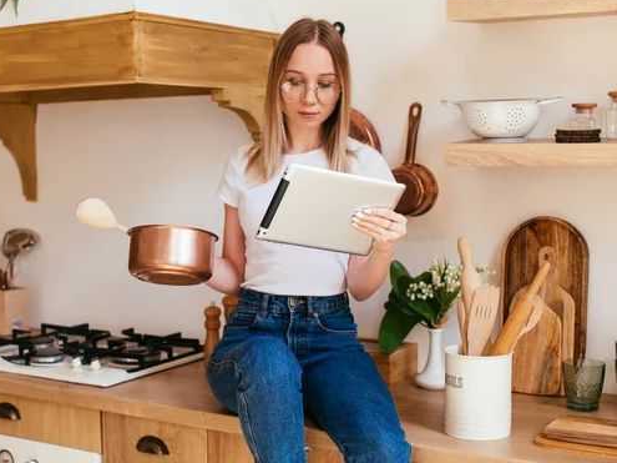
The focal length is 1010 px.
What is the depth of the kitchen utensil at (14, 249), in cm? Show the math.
Edges: (37, 234), (8, 277)
Real size ≈ 16.2 cm
Size in the image = √((37 − 8)² + (277 − 234)²) = 52 px
Depth = focal length × real size / size in the image = 1010 × 16.2 / 52 = 314.7 cm
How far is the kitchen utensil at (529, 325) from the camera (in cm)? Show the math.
Edges: (537, 295), (513, 349)
Real size ≈ 12.0 cm
Size in the image = √((537 − 513)² + (349 − 295)²) = 59 px
Depth = focal length × real size / size in the image = 1010 × 12.0 / 59 = 205.4 cm
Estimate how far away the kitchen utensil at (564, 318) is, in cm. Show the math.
Edges: (556, 252), (558, 394)
Real size ≈ 31.1 cm
Size in the image = √((558 − 556)² + (394 − 252)²) = 142 px
Depth = focal length × real size / size in the image = 1010 × 31.1 / 142 = 221.2 cm
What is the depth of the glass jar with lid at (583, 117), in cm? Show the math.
Edges: (568, 126), (597, 126)
Real size ≈ 5.9 cm
Size in the image = 597 − 568 = 29 px
Depth = focal length × real size / size in the image = 1010 × 5.9 / 29 = 205.5 cm
